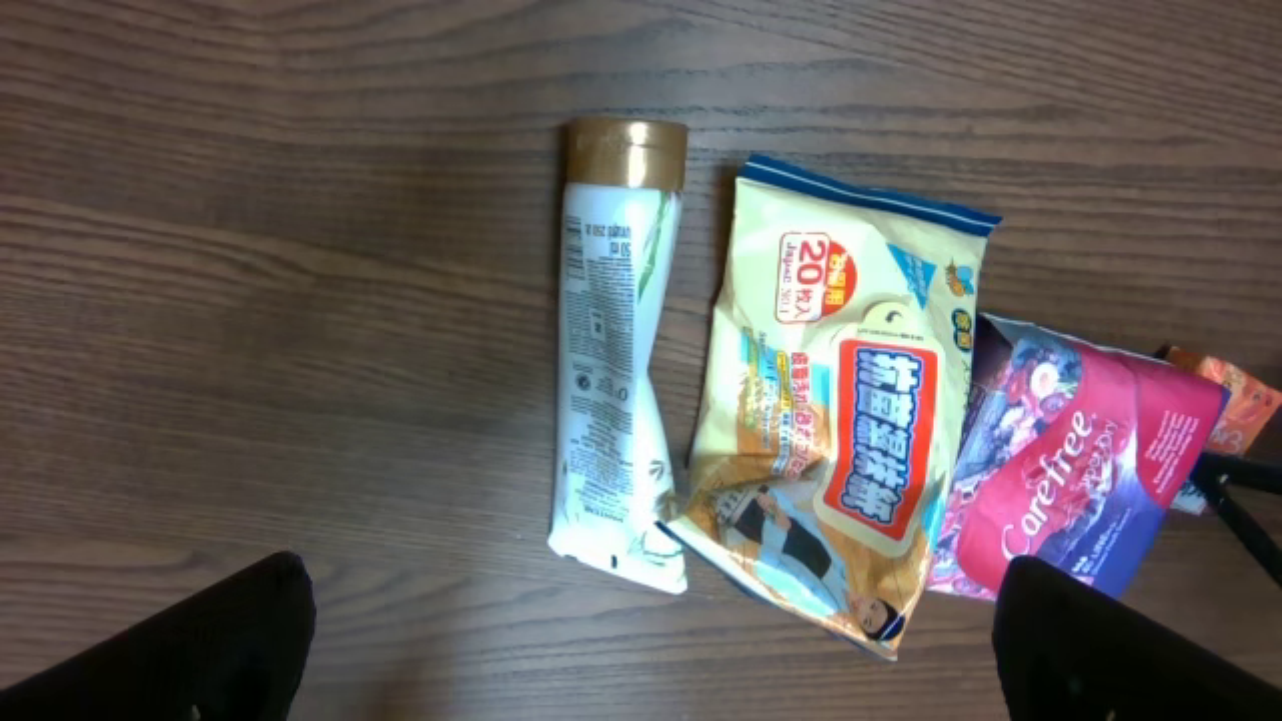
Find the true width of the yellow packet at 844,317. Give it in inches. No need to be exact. Around 4in across.
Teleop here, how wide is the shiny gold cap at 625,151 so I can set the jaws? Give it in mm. My estimate is 24mm.
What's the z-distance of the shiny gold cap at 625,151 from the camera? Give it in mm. 245mm.
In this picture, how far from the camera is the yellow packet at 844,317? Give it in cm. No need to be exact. I'd say 28cm.
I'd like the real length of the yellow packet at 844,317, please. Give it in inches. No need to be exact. It comes to about 7in.
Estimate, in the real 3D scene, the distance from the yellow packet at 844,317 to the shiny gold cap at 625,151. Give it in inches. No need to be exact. approx 5in
